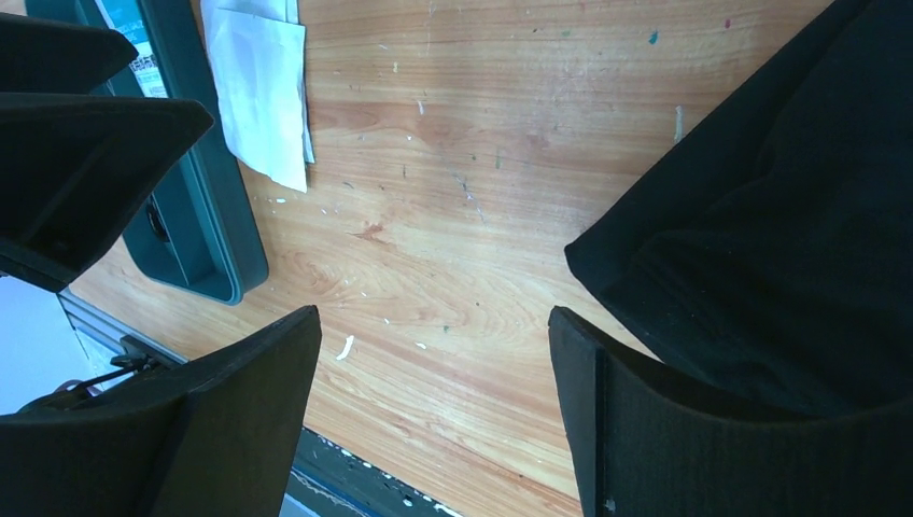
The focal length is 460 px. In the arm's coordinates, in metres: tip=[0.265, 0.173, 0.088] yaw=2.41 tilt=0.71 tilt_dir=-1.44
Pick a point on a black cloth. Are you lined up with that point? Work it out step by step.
Black cloth: pixel (743, 259)
Where the gripper would land, going straight down: (528, 245)
Error right in the picture: about 0.079 m
Error up in the picture: about 0.025 m, after correcting for the viewing angle (in raw pixels, the point is below the landing spot)
Picture right, in the arm's axes = (cos(yaw), sin(yaw)) = (cos(2.41), sin(2.41)) = (-0.744, 0.668)
Picture up, in the arm's axes = (-sin(yaw), cos(yaw)) = (-0.668, -0.744)
Move = error right * picture right + error up * picture up = 0.079 * (-0.744, 0.668) + 0.025 * (-0.668, -0.744) = (-0.075, 0.034) m
Goal = tip + move = (0.265, 0.173) + (-0.075, 0.034) = (0.190, 0.207) m
Distance to move = sqrt((-0.075)^2 + 0.034^2) = 0.082 m
Lined up (within 0.02 m)? 0.082 >= 0.02, so no
